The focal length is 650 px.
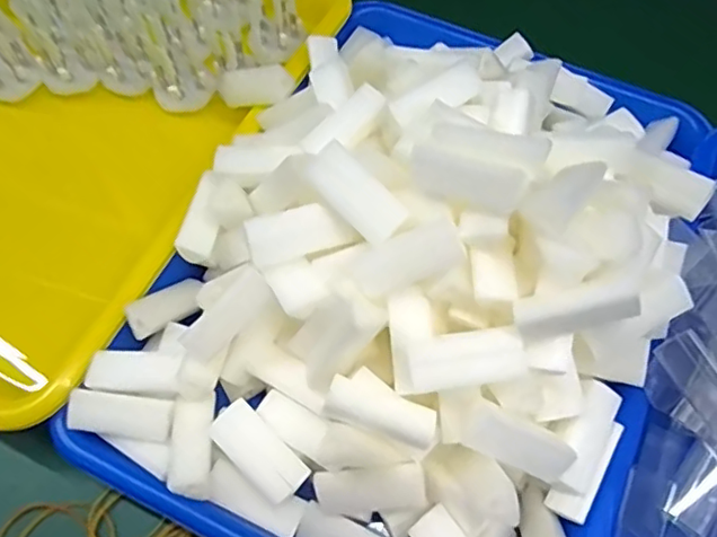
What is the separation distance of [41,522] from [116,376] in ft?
0.264

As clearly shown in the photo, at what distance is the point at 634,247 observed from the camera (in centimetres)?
25.2

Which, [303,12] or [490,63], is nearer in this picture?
[490,63]

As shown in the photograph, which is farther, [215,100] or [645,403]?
[215,100]

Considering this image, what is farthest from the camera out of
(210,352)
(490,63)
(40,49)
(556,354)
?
(40,49)

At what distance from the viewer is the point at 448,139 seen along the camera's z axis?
0.260 meters

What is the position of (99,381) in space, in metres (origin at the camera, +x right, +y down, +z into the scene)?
(-0.118, 0.052, 0.294)

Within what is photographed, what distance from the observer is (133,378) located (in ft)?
0.972

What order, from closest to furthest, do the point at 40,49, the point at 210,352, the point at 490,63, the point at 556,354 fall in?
the point at 556,354 < the point at 210,352 < the point at 490,63 < the point at 40,49

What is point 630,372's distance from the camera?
0.278 m

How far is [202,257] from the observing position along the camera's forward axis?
1.061 feet

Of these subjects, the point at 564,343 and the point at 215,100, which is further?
the point at 215,100

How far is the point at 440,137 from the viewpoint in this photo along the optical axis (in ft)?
0.861

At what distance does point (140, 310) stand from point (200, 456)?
0.078 metres

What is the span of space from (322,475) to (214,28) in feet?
0.986

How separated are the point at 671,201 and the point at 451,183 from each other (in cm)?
11.4

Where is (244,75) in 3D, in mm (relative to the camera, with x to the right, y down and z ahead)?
(-66, -111, 372)

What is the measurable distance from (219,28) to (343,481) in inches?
11.97

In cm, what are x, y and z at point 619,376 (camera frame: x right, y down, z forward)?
(11.2, 4.6, 27.9)

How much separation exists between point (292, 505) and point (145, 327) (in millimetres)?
108

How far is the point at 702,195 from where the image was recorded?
0.292 meters

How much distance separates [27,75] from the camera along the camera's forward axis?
16.25 inches

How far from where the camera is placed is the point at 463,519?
0.868 ft
